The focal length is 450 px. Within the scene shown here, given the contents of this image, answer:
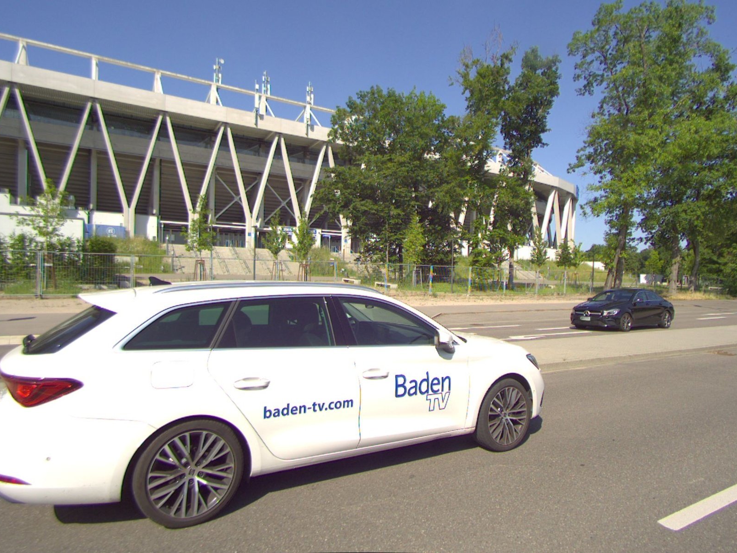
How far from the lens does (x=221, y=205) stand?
7253cm

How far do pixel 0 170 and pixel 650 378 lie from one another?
8048 cm

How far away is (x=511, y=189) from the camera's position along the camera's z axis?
39135mm

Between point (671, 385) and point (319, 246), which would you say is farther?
point (319, 246)

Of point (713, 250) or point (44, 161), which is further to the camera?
point (713, 250)

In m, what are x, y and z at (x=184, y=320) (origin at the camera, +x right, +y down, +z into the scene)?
(-1.12, 0.26, 2.75)

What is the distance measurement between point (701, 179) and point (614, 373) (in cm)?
4214

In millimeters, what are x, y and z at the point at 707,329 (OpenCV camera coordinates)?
(9668, 1459, 12979)

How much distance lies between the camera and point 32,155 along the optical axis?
62272 mm

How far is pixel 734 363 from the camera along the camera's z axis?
8.38m

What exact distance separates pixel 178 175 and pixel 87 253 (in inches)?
2037

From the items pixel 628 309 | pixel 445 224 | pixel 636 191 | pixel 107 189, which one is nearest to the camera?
pixel 628 309

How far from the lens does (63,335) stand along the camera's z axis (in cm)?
268

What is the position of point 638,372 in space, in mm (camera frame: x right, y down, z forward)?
(4383, 1495, 7384)

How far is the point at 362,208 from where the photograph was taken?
44.8 m

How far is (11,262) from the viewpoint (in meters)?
23.7

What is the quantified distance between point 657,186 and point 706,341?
35.2m

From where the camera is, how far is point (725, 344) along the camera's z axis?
11.0 m

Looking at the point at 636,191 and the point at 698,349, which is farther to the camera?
the point at 636,191

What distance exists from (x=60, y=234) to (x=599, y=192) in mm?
38432

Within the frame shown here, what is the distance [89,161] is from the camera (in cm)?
6266

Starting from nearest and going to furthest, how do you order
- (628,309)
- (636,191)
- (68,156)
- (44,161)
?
1. (628,309)
2. (636,191)
3. (68,156)
4. (44,161)

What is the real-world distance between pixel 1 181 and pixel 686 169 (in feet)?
277
